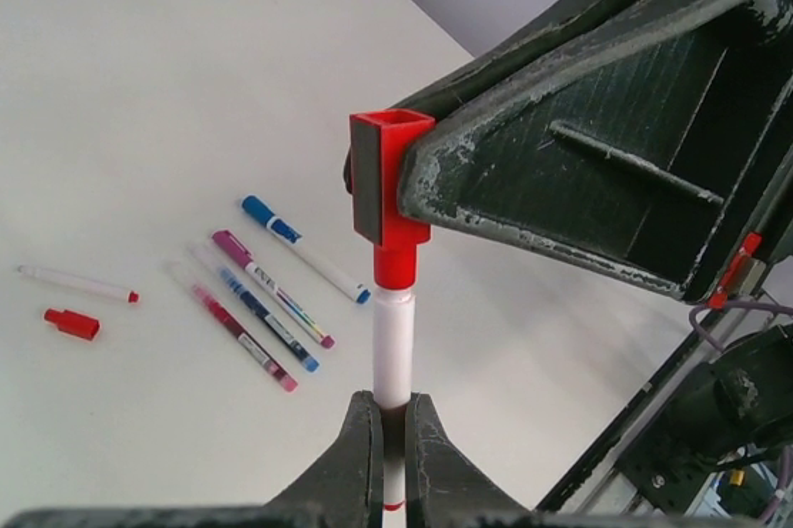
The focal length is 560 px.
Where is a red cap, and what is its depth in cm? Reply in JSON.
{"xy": [80, 326], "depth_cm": 39.0}
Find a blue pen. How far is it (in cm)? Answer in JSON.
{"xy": [251, 204], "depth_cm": 50.1}
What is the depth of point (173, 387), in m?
0.40
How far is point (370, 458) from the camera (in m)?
0.10
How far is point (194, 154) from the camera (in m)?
0.52
